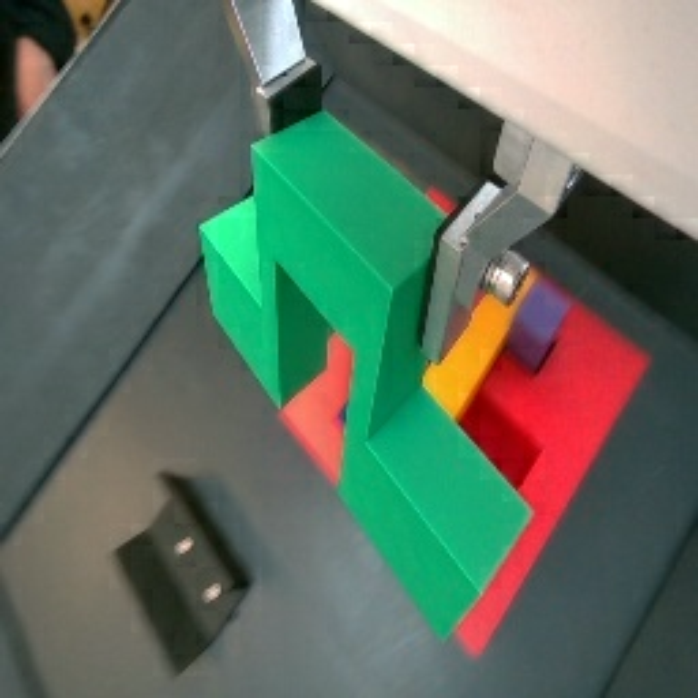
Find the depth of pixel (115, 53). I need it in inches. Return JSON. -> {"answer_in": 19.1}
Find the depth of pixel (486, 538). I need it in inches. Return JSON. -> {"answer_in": 5.5}
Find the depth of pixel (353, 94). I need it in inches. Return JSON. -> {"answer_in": 22.1}
